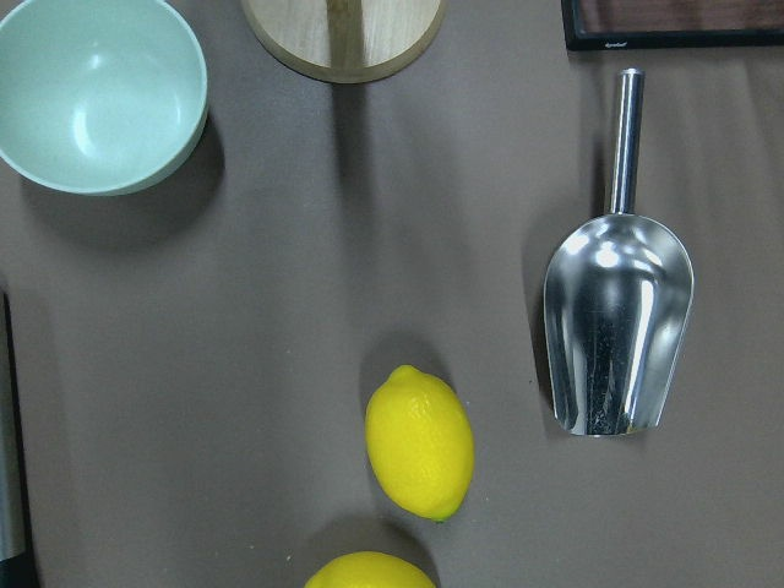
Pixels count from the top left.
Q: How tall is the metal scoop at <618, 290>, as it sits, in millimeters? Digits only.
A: 56
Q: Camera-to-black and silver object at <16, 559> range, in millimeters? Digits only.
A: 341
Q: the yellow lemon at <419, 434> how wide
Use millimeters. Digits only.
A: 62
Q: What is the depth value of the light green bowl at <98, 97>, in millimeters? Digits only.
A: 383
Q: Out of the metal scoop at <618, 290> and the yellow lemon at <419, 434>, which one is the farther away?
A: metal scoop
